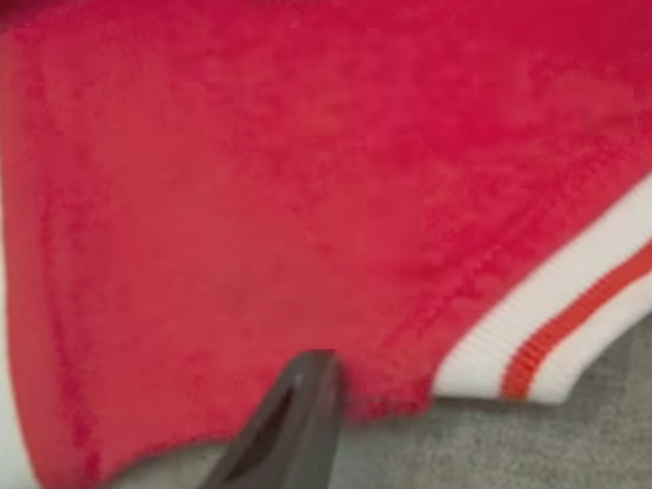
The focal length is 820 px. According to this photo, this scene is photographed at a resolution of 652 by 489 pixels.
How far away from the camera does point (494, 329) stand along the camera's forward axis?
10.3 cm

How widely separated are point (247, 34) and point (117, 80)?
24 millimetres

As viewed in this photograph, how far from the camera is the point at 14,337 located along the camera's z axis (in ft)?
0.432

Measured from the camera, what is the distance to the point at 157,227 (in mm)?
137

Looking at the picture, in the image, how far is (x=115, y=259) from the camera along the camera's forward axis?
0.137 meters

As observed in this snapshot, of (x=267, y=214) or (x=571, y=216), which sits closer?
(x=571, y=216)

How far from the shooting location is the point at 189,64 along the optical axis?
0.148m

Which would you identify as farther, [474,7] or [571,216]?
[474,7]

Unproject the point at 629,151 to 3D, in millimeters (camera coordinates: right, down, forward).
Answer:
(42, -13, 111)

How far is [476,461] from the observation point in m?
0.106

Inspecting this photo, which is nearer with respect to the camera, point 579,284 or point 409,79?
point 579,284

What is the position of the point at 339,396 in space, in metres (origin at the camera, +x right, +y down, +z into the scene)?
(0.002, 0.019, 0.105)

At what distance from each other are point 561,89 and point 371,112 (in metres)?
0.029

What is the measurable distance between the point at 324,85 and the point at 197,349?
0.046m

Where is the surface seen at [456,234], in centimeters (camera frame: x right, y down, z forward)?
(1.8, -0.1, 11.6)

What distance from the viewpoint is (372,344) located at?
114mm

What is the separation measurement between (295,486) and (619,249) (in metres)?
0.052

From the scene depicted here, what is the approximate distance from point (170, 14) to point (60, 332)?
0.194ft

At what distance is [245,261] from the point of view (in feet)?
0.421

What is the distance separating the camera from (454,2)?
13.2cm

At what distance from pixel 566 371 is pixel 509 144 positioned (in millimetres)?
36
